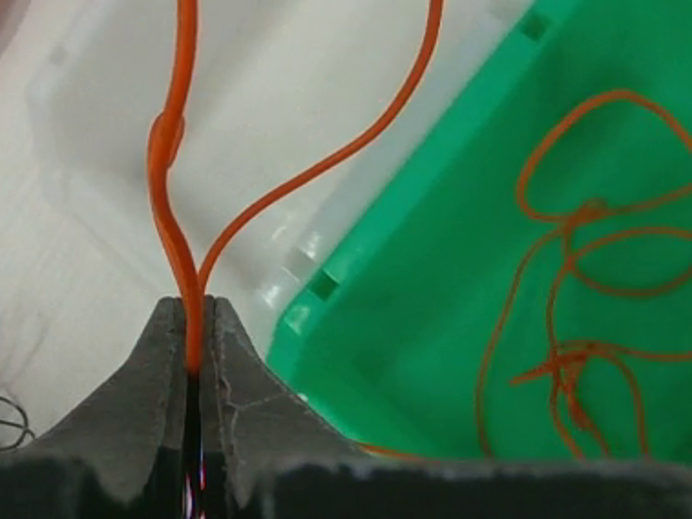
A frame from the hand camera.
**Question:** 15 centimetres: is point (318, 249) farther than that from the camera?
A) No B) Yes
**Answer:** B

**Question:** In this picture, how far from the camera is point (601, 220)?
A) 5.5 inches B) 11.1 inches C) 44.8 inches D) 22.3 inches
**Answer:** B

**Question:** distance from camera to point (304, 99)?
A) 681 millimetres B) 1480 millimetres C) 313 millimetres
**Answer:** C

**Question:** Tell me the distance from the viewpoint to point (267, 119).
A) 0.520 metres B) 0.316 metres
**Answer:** B

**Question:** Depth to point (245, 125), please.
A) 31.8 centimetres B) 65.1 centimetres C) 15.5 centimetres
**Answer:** A

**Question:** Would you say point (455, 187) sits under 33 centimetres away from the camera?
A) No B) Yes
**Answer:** B

